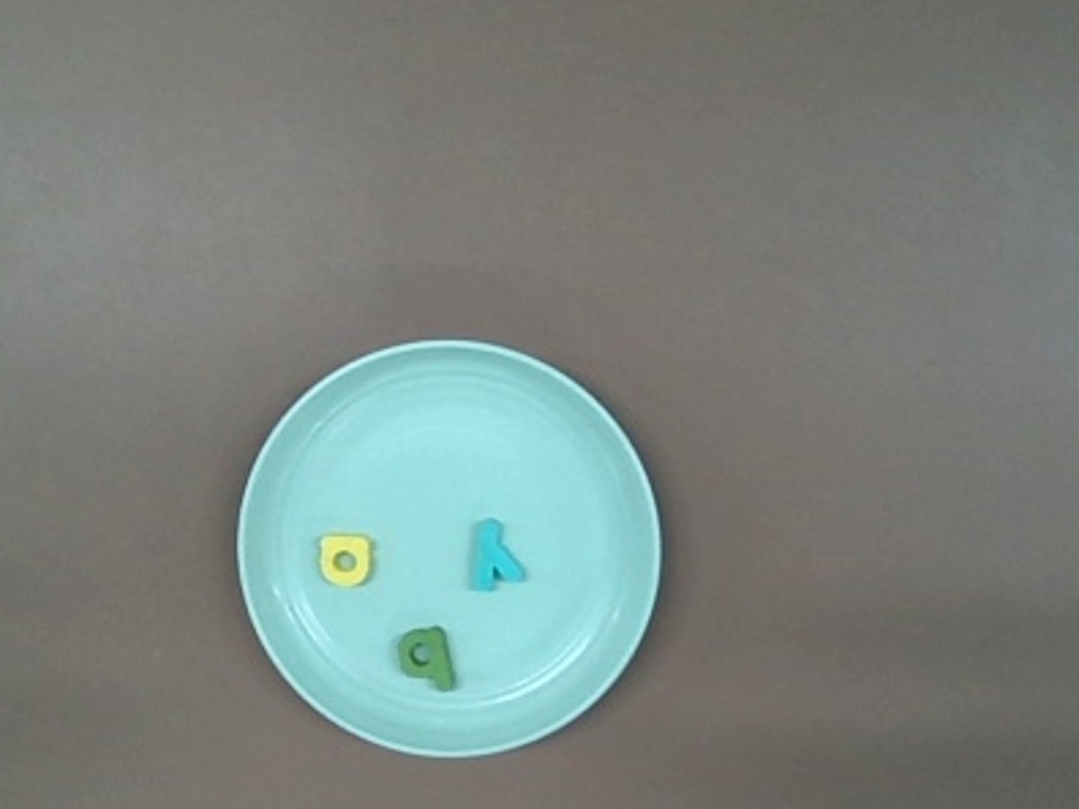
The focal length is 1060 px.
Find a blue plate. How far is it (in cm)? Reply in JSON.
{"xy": [502, 502], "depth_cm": 50.8}
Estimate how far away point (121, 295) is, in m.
0.518
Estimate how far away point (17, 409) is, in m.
0.532
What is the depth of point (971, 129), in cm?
46.9
